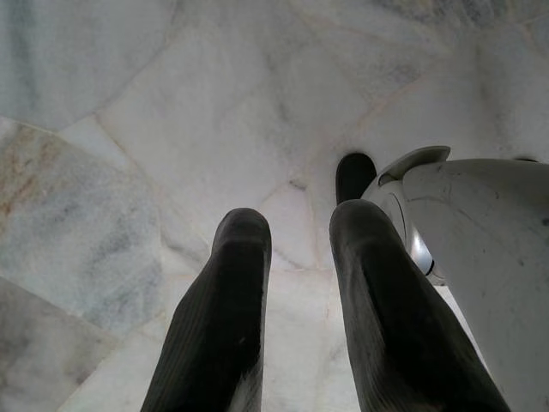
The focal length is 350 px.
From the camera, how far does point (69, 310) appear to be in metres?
0.702

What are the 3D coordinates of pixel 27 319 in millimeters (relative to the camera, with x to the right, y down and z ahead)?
(-520, 241, 714)

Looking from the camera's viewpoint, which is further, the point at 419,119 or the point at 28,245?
the point at 28,245

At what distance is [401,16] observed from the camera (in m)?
0.572

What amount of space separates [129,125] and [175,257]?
263 mm

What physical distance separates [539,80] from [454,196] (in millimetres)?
568

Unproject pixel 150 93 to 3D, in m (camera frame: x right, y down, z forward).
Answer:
(-0.230, -0.204, 0.629)

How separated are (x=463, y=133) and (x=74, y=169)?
2.349ft

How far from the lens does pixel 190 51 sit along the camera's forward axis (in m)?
0.610

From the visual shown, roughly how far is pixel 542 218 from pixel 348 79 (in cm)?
52.5

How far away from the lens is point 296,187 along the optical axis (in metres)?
0.619

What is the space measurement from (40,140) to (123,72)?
213 millimetres

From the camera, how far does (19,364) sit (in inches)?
28.91

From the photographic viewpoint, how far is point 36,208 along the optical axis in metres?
0.670

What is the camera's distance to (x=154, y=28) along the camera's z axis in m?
0.609

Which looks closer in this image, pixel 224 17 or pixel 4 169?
pixel 224 17

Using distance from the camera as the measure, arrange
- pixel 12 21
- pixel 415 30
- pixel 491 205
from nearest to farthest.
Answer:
pixel 491 205 → pixel 415 30 → pixel 12 21

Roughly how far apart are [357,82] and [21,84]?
0.626 metres

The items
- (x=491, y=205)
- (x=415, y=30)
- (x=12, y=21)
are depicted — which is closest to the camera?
(x=491, y=205)

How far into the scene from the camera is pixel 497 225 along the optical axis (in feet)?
0.448

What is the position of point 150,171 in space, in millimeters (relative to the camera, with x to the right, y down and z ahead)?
(-233, -62, 639)

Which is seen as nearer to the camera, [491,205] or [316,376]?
[491,205]

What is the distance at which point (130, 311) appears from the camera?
27.16 inches
